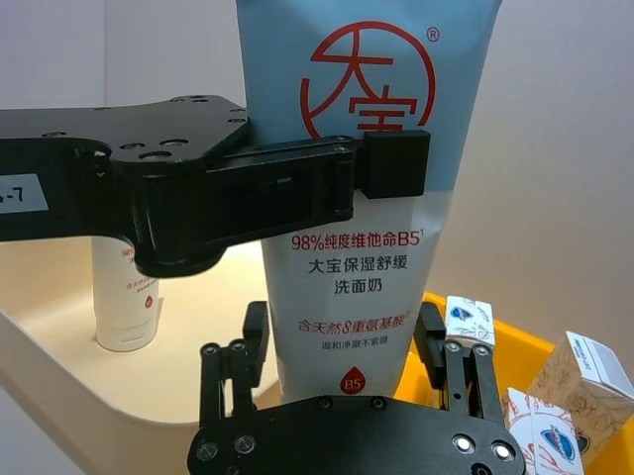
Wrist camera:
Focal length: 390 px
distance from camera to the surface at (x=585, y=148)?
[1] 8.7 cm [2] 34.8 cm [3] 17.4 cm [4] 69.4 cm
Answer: [2] 34.8 cm
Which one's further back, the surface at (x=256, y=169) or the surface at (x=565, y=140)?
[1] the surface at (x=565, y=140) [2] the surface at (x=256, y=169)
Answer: [1] the surface at (x=565, y=140)
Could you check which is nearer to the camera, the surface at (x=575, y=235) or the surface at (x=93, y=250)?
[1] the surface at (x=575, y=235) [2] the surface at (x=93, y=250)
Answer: [2] the surface at (x=93, y=250)
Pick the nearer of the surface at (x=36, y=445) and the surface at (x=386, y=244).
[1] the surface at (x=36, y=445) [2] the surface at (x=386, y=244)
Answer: [2] the surface at (x=386, y=244)
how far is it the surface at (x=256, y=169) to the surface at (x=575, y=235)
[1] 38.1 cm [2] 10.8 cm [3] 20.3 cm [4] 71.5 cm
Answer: [1] 38.1 cm
